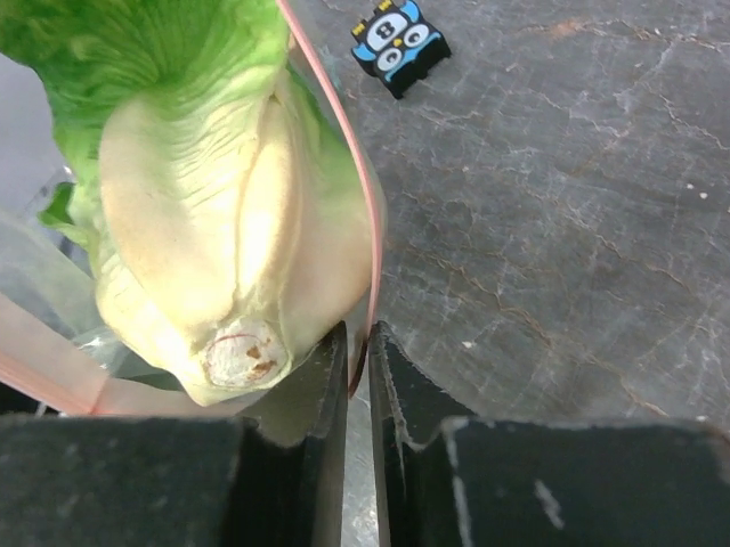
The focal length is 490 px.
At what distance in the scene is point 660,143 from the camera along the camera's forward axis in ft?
0.812

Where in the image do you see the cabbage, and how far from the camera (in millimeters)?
[191,217], 115 millimeters

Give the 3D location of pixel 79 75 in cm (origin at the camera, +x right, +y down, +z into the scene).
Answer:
(-8.3, -5.7, 14.2)

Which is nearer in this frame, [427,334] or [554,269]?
[554,269]

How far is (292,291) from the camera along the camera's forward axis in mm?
113

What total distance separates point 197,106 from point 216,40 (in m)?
0.022

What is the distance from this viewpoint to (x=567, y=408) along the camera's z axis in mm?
228

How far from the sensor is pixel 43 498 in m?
0.031

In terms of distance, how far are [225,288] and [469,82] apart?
263mm

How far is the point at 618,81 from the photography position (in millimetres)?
268

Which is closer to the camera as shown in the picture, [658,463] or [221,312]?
[658,463]

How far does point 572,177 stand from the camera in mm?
264

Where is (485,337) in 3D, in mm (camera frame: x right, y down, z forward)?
(63, 34, 258)

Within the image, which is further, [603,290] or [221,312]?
[603,290]

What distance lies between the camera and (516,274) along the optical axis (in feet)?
0.855

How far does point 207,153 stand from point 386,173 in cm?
21.2

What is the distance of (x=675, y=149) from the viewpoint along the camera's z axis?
9.56 inches

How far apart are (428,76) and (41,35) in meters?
0.247
